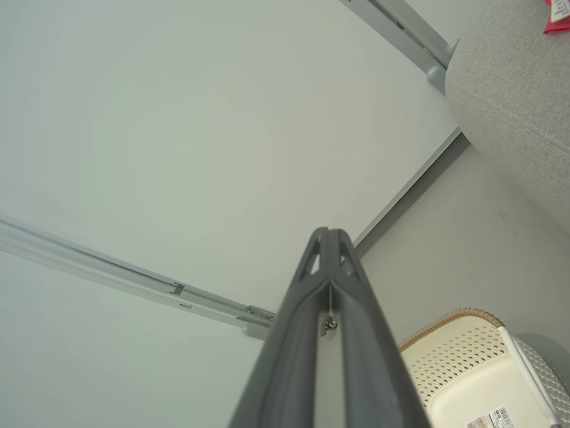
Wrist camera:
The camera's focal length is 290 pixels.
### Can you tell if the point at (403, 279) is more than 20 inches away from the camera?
Yes.

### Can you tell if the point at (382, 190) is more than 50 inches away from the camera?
No.

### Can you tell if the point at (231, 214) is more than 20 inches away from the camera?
Yes.

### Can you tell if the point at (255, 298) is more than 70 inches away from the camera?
No.

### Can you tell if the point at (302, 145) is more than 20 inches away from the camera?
Yes.

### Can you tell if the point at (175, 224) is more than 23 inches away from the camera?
Yes.

